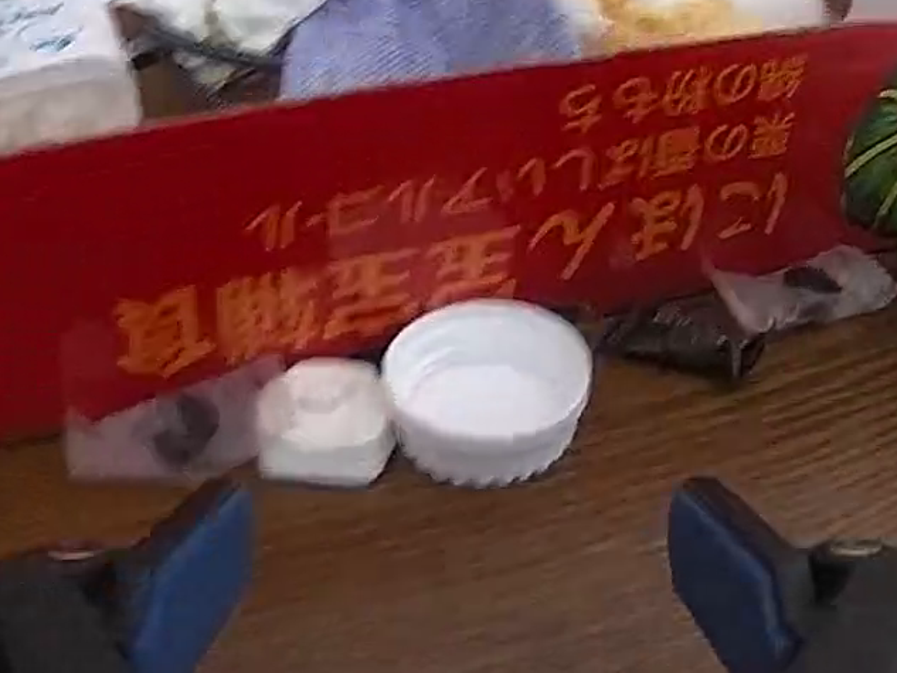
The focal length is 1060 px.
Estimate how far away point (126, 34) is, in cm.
31.9
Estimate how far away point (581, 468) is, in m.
0.211
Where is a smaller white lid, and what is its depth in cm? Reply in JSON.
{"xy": [328, 425], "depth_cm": 20.7}
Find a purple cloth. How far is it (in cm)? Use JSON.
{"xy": [427, 14], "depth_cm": 31.5}
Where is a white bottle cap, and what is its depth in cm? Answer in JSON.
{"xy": [486, 390], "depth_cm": 20.8}
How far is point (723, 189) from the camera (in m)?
0.237
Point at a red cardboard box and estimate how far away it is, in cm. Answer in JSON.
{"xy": [328, 255], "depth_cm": 21.0}
